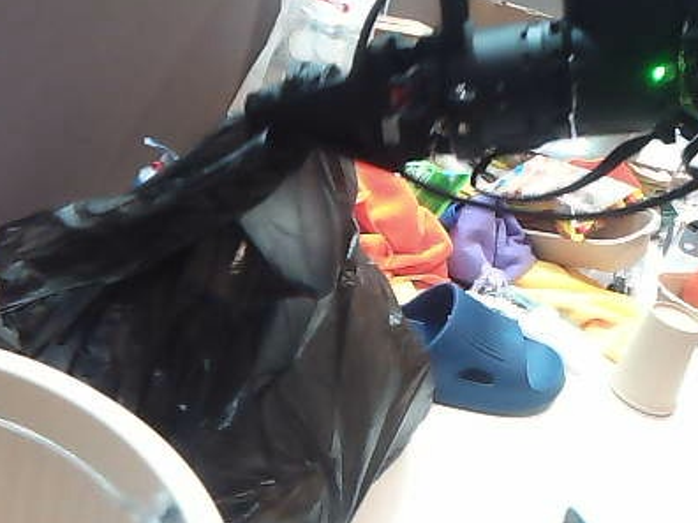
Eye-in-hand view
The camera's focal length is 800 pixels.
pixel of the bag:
[219, 324]
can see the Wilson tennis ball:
NO.
